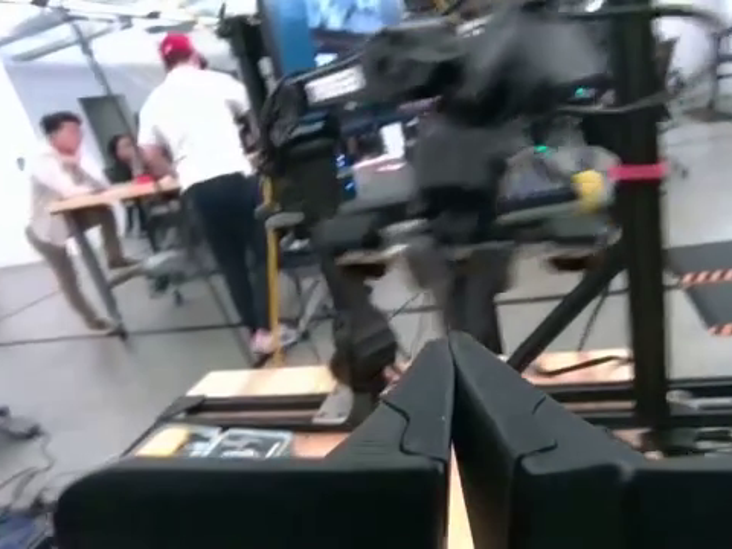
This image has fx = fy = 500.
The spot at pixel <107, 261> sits 347 centimetres from the camera.
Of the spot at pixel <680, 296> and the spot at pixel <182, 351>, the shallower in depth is the spot at pixel <680, 296>.
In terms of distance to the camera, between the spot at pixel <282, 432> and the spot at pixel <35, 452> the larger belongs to the spot at pixel <35, 452>.
